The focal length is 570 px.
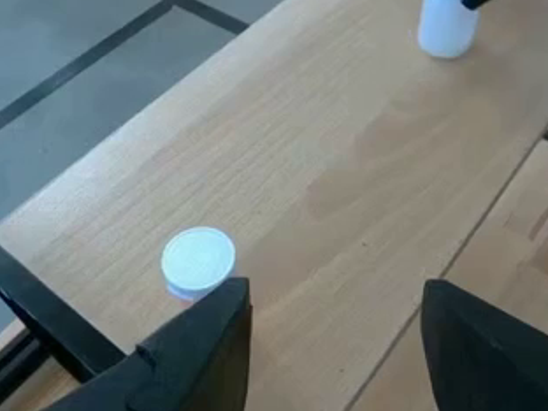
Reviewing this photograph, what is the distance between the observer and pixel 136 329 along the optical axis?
255mm

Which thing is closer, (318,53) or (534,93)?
(534,93)

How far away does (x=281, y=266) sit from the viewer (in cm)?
27.1

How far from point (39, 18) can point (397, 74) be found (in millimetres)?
2181

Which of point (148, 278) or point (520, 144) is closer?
point (148, 278)

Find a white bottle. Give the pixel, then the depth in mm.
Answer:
(448, 16), 330 mm

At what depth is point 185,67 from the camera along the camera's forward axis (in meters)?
1.95

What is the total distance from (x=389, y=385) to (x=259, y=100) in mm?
207

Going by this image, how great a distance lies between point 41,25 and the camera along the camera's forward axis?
2.17 metres

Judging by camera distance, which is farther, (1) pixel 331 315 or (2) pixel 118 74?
(2) pixel 118 74

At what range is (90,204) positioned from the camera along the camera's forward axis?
30.0 cm

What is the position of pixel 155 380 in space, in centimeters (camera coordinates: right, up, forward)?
(-1.4, -2.0, 6.6)

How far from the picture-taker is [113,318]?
25.9 cm

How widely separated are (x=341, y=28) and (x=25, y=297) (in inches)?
10.20

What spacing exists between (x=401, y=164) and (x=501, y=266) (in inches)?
6.97

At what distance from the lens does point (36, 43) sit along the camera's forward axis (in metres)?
2.10

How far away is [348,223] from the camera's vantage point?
11.16 inches

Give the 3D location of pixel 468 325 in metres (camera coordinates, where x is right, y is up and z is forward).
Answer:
(0.029, -0.018, 0.084)
